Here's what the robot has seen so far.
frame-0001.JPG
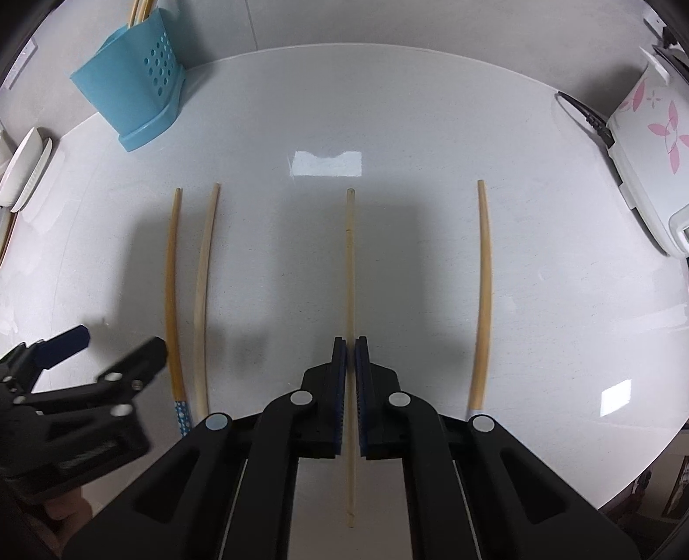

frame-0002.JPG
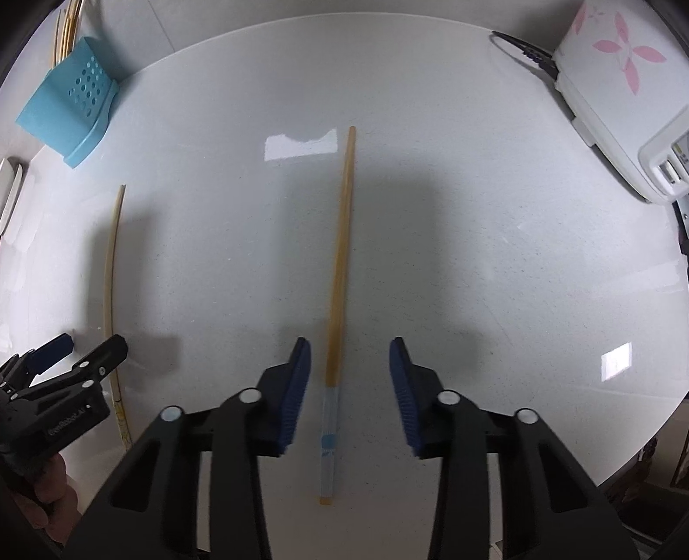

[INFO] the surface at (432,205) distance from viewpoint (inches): 6
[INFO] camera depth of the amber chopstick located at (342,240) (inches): 6
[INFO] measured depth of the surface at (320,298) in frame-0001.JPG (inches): 6
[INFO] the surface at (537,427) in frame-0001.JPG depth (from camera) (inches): 5
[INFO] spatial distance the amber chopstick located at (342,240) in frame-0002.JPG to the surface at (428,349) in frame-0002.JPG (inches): 3
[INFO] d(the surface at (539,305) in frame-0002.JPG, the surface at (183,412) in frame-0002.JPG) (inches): 8
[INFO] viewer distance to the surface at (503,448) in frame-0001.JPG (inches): 2
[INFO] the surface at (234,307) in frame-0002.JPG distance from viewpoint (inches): 6
